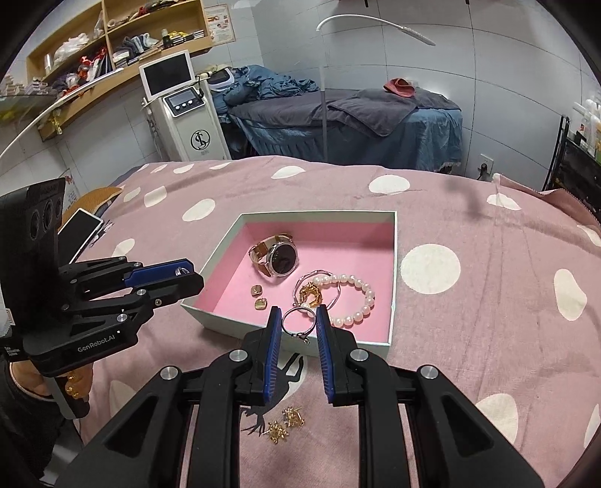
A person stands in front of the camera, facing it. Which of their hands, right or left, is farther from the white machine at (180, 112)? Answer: Left.
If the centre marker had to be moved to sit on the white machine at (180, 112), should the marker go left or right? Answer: Left.
